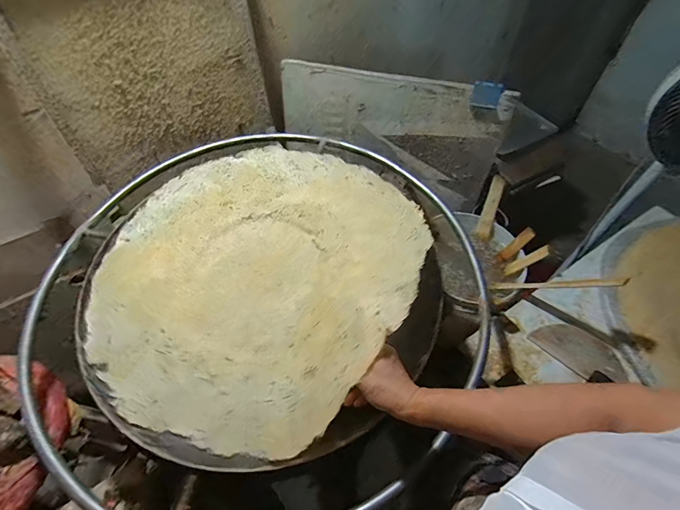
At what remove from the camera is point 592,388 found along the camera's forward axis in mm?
367

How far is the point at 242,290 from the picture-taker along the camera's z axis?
0.652 metres

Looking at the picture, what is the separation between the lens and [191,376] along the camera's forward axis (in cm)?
56.5

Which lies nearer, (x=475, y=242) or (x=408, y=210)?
(x=408, y=210)

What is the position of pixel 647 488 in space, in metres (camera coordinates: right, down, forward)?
(0.197, 0.150, 0.234)

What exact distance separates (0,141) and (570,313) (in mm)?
1304

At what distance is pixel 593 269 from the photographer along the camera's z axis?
0.936 meters

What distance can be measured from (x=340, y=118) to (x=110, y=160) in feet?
1.951

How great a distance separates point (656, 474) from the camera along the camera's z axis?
9.42 inches

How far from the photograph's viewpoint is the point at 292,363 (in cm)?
57.5

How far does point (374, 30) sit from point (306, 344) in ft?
3.260

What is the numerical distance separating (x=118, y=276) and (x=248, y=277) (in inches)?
9.20

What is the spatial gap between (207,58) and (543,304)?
99.7 cm

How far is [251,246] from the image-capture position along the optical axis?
70.4cm

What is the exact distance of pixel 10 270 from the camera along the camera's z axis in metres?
0.936

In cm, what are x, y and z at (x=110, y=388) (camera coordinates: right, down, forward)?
(-34.7, 20.2, 55.3)

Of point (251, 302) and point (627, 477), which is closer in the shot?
point (627, 477)

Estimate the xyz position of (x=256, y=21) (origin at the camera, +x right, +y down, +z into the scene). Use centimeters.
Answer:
(-20.3, -56.9, 89.1)

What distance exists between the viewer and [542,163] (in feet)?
4.841

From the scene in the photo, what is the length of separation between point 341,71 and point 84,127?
61.6 centimetres

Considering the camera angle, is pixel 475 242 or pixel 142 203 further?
pixel 475 242

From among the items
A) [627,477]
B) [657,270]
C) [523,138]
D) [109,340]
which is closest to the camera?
[627,477]

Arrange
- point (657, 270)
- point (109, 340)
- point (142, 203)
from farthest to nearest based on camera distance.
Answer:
1. point (657, 270)
2. point (142, 203)
3. point (109, 340)
